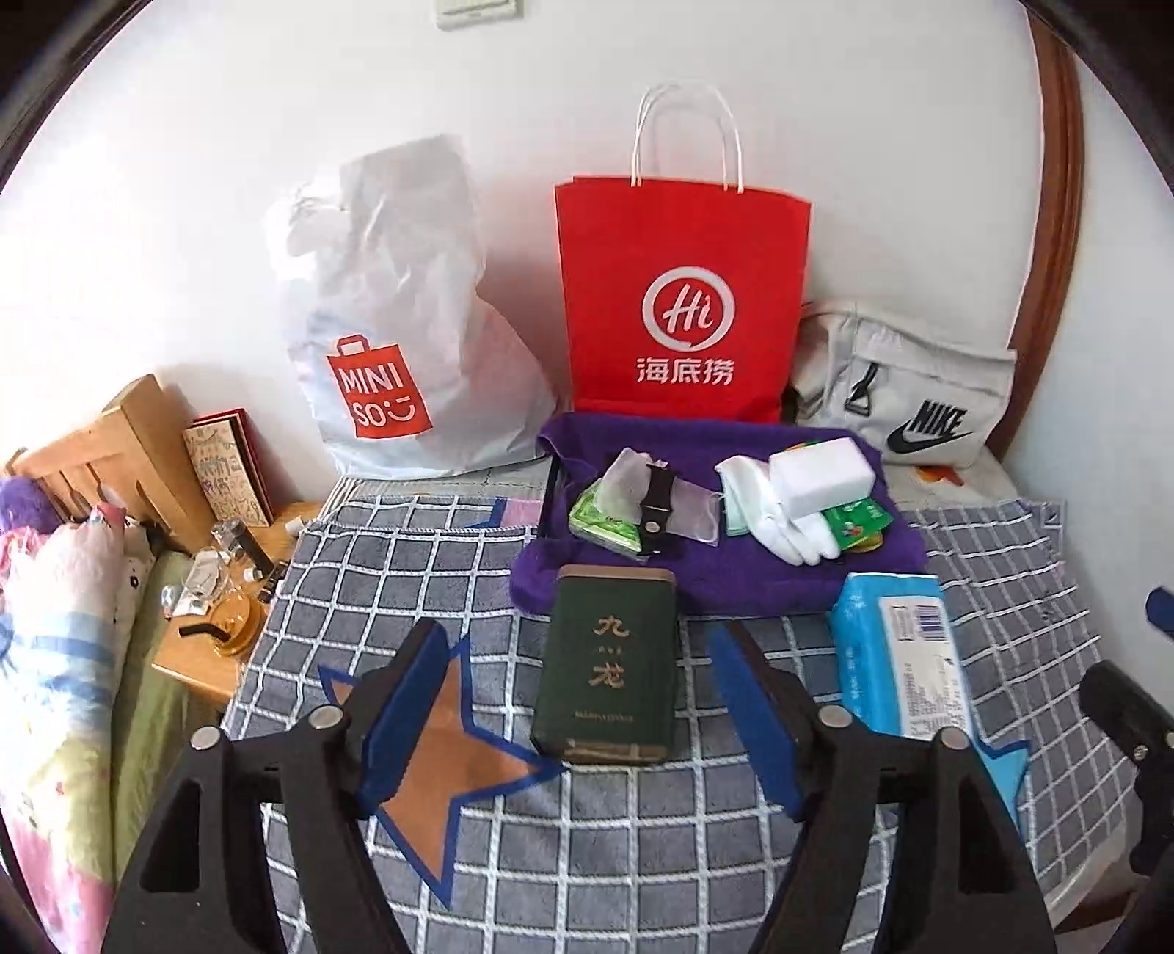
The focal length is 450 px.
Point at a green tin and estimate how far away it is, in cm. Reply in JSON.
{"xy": [610, 661], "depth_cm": 25.2}
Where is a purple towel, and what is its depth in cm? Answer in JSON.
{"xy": [734, 580], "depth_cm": 34.7}
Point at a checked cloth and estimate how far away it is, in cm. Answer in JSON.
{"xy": [412, 580], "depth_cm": 37.1}
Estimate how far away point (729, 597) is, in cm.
31.4
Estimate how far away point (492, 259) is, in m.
0.45
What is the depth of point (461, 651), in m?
0.33
